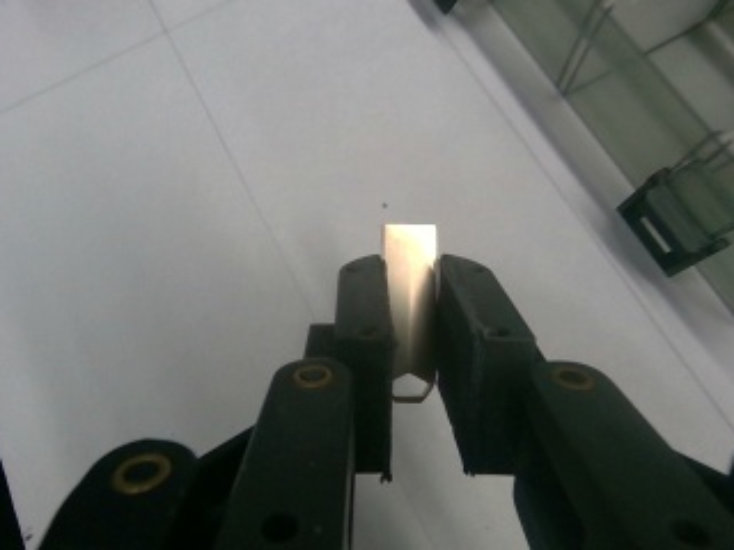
Which of the spot at pixel (147, 429) or the spot at pixel (627, 434) is the shorter distance from the camera? Answer in a sentence.
The spot at pixel (627, 434) is nearer the lens.
Estimate how far from the lens the spot at pixel (485, 422) is. A rough figure will do. Tell me briefly.
Close to 7 cm.
how far away is the spot at pixel (83, 402) from the camera in this shot
A rough figure will do. Tell me briefly.
Maybe 16 cm.
What distance separates the spot at pixel (175, 24) from the camera? A rough figure will do. Tell me briefly.
About 20 cm.
What's the distance between the spot at pixel (147, 429) and the spot at pixel (175, 24)? A rough figure will do. Tell me briefly.
Just about 15 cm.
